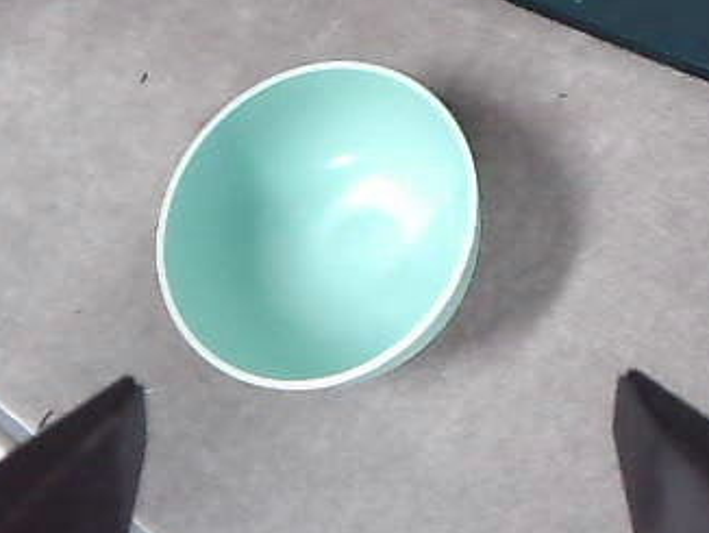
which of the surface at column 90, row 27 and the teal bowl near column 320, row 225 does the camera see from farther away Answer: the surface at column 90, row 27
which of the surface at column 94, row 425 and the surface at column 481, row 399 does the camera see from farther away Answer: the surface at column 481, row 399
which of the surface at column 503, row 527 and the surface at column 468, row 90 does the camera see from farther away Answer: the surface at column 468, row 90
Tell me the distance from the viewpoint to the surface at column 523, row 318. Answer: about 35.9 cm
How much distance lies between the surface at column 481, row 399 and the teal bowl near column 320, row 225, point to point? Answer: about 9.7 cm
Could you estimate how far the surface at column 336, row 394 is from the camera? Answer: about 37.8 cm
